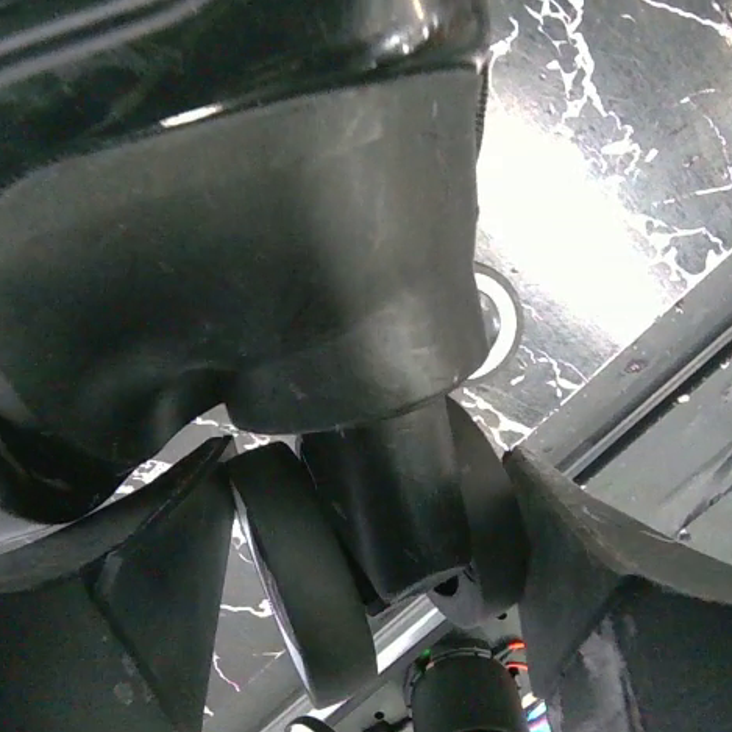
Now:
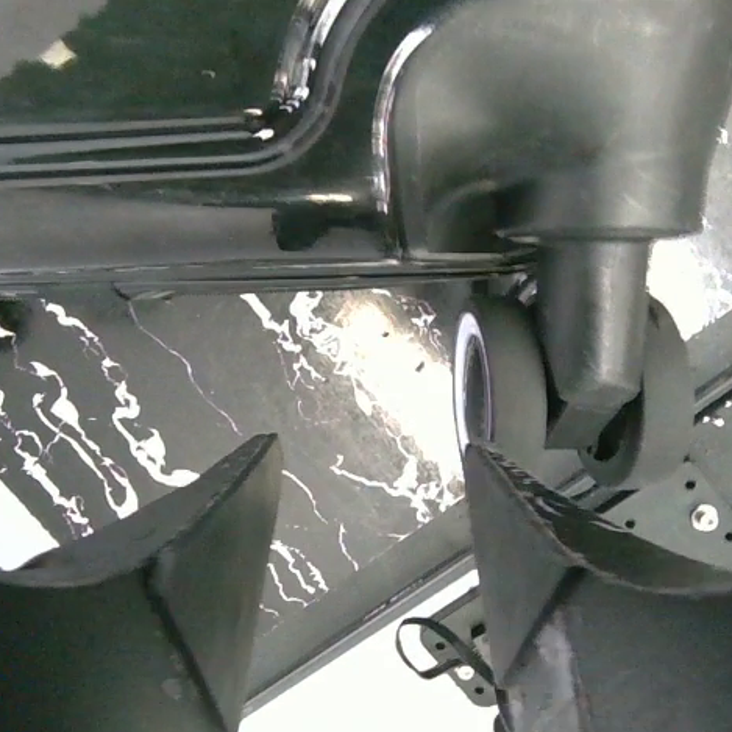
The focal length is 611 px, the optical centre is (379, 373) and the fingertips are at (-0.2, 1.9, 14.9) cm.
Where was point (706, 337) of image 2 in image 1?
[555, 420]
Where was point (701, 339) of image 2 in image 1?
[551, 423]
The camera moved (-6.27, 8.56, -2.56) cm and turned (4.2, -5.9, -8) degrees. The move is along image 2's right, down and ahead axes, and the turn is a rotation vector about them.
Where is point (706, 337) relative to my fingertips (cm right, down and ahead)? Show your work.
Same point in image 1: (555, 420)
Lens distortion: small
With the camera's turn undone = (555, 420) rotated by (-4.2, 5.9, 8) degrees = (615, 498)
Disparity in y = 498 − 337 = 161 px
Pixels from centre = 498 − 373 = 125 px
Depth = (focal length × move down − pixels from centre × move ahead) / disparity = (611 × 8.56 − 125 × (-2.56)) / 161 = (5230.16 − (-320)) / 161 = 5550.16 / 161 = 34.5 cm
Right of the camera ≈ 18.6 cm
Down from the camera ≈ -2.1 cm
Offset = (right, down, depth) − fingertips = (18.6, -2.1, 34.5) − (-0.2, 1.9, 14.9) = (18.8, -4.0, 19.6) cm
Between the fingers? no
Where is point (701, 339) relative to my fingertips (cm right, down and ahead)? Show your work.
Same point in image 1: (551, 423)
Lens distortion: small
With the camera's turn undone = (551, 423) rotated by (-4.2, 5.9, 8) degrees = (611, 500)
Disparity in y = 500 − 339 = 161 px
Pixels from centre = 500 − 373 = 127 px
Depth = (focal length × move down − pixels from centre × move ahead) / disparity = (611 × 8.56 − 127 × (-2.56)) / 161 = (5230.16 − (-325.12)) / 161 = 5555.28 / 161 = 34.5 cm
Right of the camera ≈ 18.4 cm
Down from the camera ≈ -2.0 cm
Offset = (right, down, depth) − fingertips = (18.4, -2.0, 34.5) − (-0.2, 1.9, 14.9) = (18.6, -3.9, 19.6) cm
Between the fingers? no
